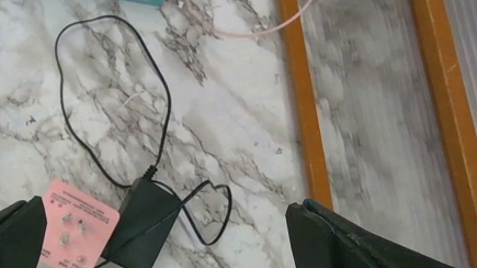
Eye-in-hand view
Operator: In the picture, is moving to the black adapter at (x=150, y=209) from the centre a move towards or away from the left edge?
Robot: towards
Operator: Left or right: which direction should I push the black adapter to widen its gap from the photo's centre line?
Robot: left
